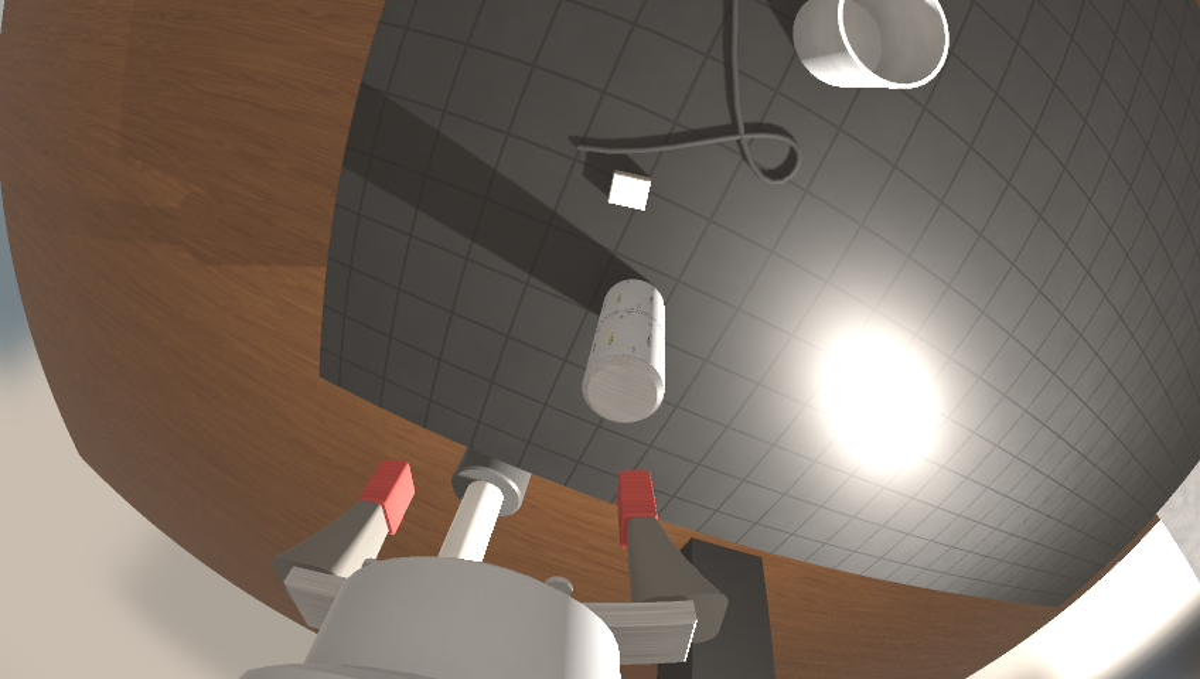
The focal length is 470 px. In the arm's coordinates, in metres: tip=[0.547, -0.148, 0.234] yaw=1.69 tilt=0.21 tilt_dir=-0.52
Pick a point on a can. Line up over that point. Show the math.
Can: at (627, 354)
Spot straight below the gripper: (610, 218)
Offset right in the picture ≈ 0.025 m
Offset up in the picture ≈ -0.050 m
Picture right, in the arm's axes = (cos(yaw), sin(yaw)) = (cos(1.69), sin(1.69)) = (-0.119, 0.993)
Picture up, in the arm's axes = (-sin(yaw), cos(yaw)) = (-0.993, -0.119)
Move = offset right · picture right + offset up · picture up = 0.025 · (-0.119, 0.993) + (-0.050) · (-0.993, -0.119) = (0.047, 0.031) m
Goal = tip + move = (0.547, -0.148) + (0.047, 0.031) = (0.594, -0.117) m
Length of the move = √(0.047² + 0.031²) = 0.056 m
Lined up to begin with (within 0.02 m)? 0.056 ≥ 0.02, so no
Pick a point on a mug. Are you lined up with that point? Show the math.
Mug: at (876, 38)
Spot straight below the gripper: (610, 218)
Offset right in the picture ≈ 0.205 m
Offset up in the picture ≈ 0.175 m
Picture right, in the arm's axes = (cos(yaw), sin(yaw)) = (cos(1.69), sin(1.69)) = (-0.119, 0.993)
Picture up, in the arm's axes = (-sin(yaw), cos(yaw)) = (-0.993, -0.119)
Move = offset right · picture right + offset up · picture up = 0.205 · (-0.119, 0.993) + 0.175 · (-0.993, -0.119) = (-0.198, 0.183) m
Goal = tip + move = (0.547, -0.148) + (-0.198, 0.183) = (0.349, 0.035) m
Length of the move = √((-0.198)² + 0.183²) = 0.270 m
Lined up (within 0.02 m)? 0.270 ≥ 0.02, so no
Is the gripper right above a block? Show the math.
Block: at (629, 190)
Spot straight below the gripper: (610, 218)
Offset right in the picture ≈ 0.015 m
Offset up in the picture ≈ 0.028 m
Picture right, in the arm's axes = (cos(yaw), sin(yaw)) = (cos(1.69), sin(1.69)) = (-0.119, 0.993)
Picture up, in the arm's axes = (-sin(yaw), cos(yaw)) = (-0.993, -0.119)
Move = offset right · picture right + offset up · picture up = 0.015 · (-0.119, 0.993) + 0.028 · (-0.993, -0.119) = (-0.030, 0.012) m
Goal = tip + move = (0.547, -0.148) + (-0.030, 0.012) = (0.517, -0.136) m
Length of the move = √((-0.030)² + 0.012²) = 0.032 m
Lined up (within 0.02 m)? 0.032 ≥ 0.02, so no
